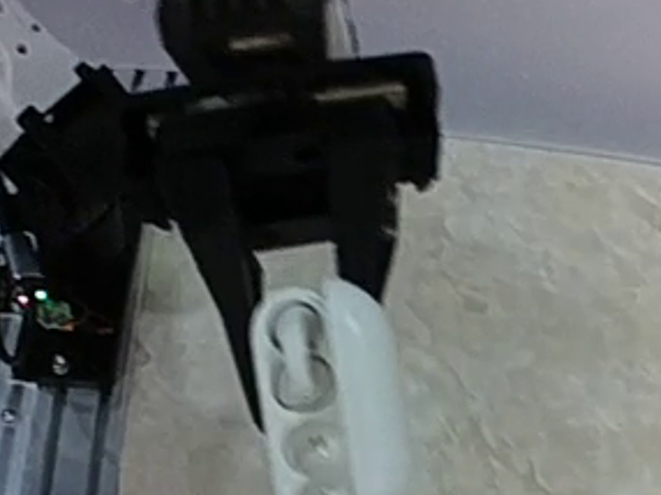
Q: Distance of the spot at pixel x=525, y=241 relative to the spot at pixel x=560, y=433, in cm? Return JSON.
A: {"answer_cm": 16.9}
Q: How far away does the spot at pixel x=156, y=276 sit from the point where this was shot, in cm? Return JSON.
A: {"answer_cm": 55.1}
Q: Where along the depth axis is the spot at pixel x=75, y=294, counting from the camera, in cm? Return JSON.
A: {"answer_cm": 49.6}
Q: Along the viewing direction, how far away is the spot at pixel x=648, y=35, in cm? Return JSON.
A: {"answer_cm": 64.0}
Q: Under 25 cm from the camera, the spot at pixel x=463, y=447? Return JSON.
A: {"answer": false}
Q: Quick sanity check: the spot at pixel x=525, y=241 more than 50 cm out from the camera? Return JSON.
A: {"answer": true}
